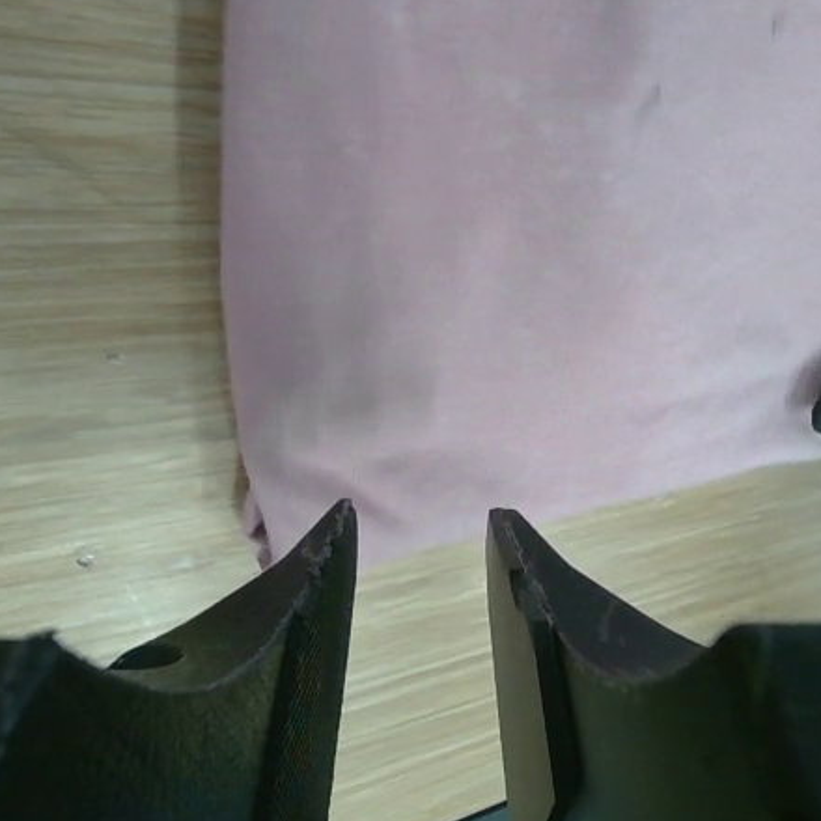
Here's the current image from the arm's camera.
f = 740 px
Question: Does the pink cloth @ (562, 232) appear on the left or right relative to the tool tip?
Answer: right

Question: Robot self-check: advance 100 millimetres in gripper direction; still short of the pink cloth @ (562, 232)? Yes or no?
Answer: no

